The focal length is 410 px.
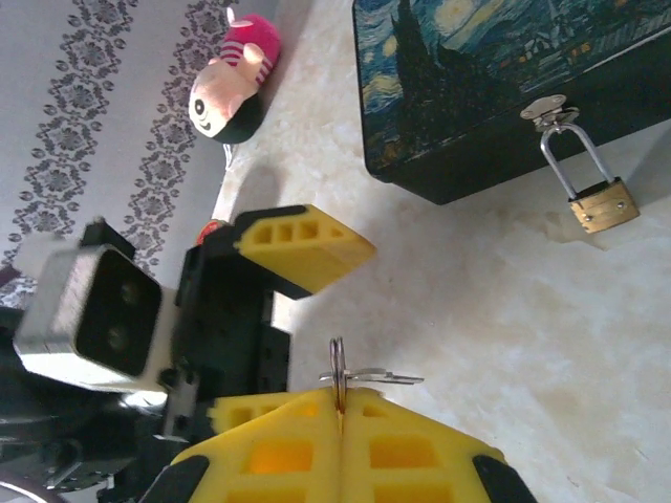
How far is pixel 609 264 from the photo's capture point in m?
0.253

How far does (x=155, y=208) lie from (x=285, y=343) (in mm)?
514

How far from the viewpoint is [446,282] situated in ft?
1.091

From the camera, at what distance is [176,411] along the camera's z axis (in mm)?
177

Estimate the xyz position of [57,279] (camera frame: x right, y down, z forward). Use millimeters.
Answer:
(-97, 8, 143)

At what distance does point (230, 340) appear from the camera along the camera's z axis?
0.203 metres

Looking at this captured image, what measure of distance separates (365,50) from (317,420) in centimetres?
31.6

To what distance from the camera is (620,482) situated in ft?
0.752

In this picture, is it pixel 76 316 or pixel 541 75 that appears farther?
pixel 541 75

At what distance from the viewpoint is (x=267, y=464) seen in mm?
71

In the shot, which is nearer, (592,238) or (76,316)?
(76,316)

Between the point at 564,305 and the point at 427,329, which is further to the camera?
the point at 427,329

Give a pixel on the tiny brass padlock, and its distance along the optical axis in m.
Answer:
(603,204), 0.243 m

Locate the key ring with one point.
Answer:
(338, 362)

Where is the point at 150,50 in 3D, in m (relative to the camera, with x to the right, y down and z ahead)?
(-0.271, -0.300, 0.597)

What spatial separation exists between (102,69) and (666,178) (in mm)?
649

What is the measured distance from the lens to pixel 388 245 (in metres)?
0.383

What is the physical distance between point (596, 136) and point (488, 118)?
0.261 feet

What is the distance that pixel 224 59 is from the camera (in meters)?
0.560
